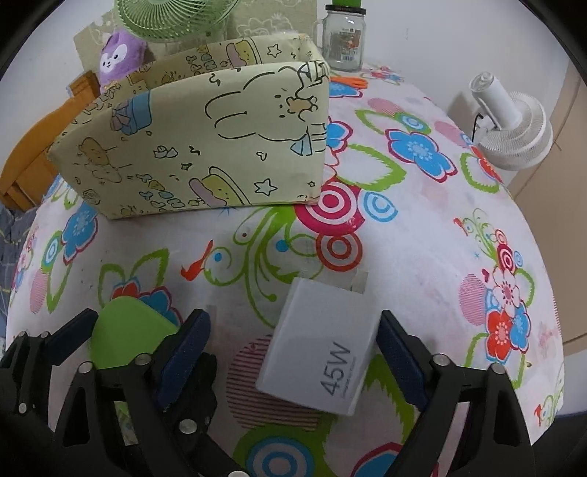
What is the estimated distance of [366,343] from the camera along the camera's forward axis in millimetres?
89

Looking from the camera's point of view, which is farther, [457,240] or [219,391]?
[457,240]

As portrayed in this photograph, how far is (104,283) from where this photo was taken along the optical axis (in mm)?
134

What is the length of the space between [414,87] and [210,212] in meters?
0.421

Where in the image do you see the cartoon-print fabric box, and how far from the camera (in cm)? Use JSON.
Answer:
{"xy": [204, 146], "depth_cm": 10.3}

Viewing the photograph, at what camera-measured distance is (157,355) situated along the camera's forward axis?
0.228 feet

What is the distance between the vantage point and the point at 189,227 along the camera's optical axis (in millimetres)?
153

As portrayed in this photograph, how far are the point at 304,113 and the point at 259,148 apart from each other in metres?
0.030

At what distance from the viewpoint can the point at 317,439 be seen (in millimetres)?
88

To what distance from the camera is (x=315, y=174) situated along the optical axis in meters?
0.126

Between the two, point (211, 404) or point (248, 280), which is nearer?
point (211, 404)

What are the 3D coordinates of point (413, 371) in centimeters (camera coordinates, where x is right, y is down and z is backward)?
(4.5, 4.5, -6.7)

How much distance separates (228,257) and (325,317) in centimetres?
7.5

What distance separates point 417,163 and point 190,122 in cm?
19.2

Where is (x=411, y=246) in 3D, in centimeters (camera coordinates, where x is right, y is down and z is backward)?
(8.2, -0.3, -13.9)

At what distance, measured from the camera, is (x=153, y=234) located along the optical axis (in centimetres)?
15.2

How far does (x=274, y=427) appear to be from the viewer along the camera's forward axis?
0.092m

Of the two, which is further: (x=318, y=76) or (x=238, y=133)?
(x=238, y=133)
